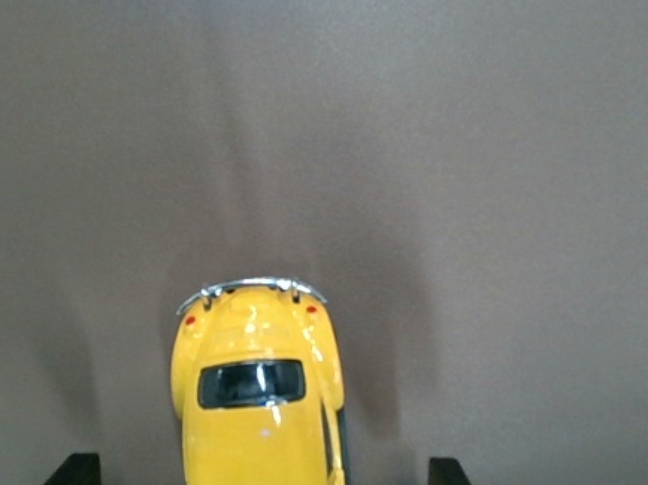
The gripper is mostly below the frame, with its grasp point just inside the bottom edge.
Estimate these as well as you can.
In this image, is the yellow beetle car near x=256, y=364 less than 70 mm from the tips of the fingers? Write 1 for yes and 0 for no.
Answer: 1
